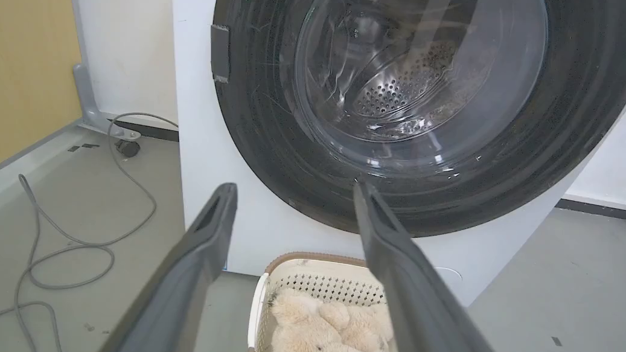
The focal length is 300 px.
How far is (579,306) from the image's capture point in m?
0.748

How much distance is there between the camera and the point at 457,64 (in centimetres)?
42.6

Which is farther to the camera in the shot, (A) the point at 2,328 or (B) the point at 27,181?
(B) the point at 27,181

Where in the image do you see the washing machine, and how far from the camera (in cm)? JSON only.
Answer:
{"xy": [196, 146], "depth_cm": 44.4}

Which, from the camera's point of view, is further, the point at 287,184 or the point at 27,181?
the point at 27,181

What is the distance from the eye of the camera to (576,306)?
2.447ft

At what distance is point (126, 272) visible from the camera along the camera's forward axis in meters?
0.606

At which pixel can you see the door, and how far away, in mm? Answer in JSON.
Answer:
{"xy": [256, 146], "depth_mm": 404}

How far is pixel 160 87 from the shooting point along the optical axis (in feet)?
3.109

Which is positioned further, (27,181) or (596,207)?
(596,207)

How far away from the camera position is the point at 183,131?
432 millimetres

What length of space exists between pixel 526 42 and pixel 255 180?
41.4 centimetres

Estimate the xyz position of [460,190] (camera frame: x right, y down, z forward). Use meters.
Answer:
(0.218, 0.022, 0.446)

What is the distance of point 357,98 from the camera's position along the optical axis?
0.461 metres

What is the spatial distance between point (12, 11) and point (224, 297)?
82.8 cm

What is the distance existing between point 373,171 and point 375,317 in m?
0.257

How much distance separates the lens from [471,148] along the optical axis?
0.449 m

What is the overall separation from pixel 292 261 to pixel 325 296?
100 millimetres

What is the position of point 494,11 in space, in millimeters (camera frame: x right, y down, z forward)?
(227, -206, 368)
